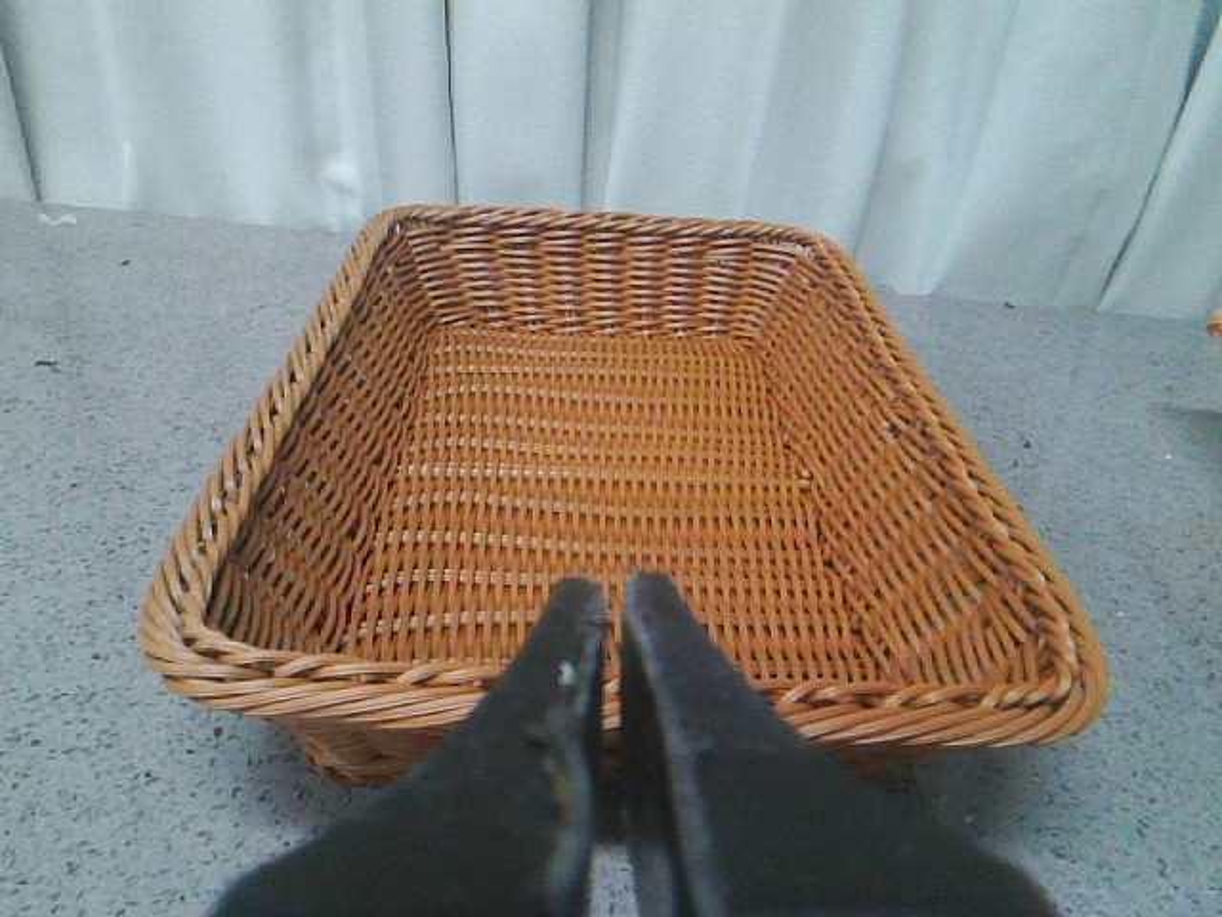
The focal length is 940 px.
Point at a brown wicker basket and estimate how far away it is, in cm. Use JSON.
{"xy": [520, 400], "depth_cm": 43.0}
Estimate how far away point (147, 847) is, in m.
0.245
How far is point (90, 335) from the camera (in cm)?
47.5
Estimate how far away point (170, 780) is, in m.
0.262
